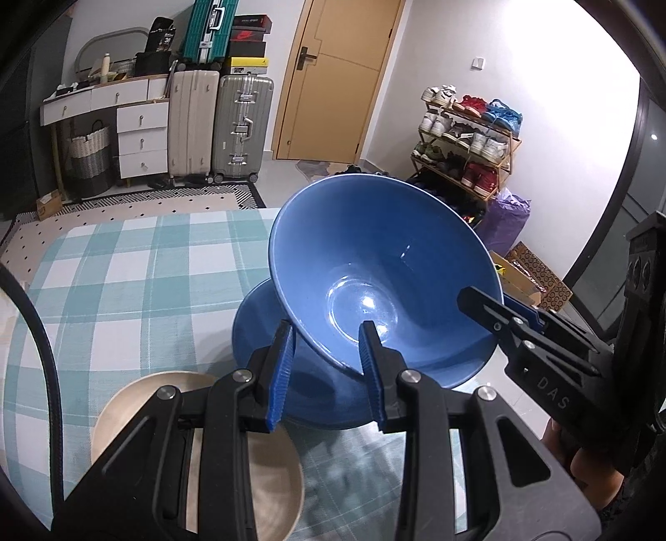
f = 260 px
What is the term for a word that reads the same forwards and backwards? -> Such a word is called a palindrome.
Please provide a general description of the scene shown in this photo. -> A black gripper with blue tips is positioned at a table covered with a checked cloth, where blue bowls and a cream-coloured dish can be seen. Behind the table, the room contains suitcases, a white set of drawers, a closed wooden door and a rack filled with shoes.
Tell me the distance between the camera and the surface at [351, 181]. -> about 0.228 metres
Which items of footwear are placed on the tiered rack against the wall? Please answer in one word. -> Shoes
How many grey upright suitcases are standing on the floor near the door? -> Two suitcases
